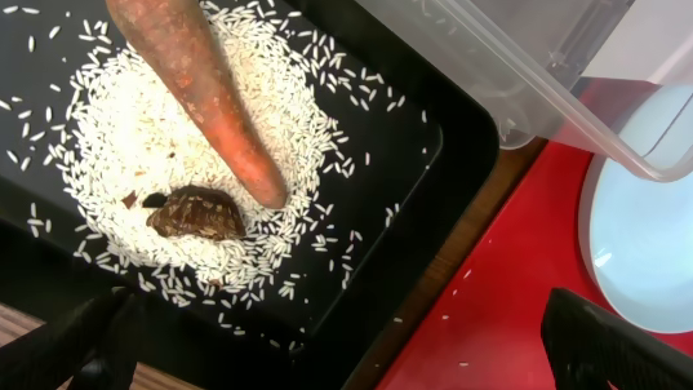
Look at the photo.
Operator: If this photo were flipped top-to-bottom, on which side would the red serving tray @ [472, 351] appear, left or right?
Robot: Right.
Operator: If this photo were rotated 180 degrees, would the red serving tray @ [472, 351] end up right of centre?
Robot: No.
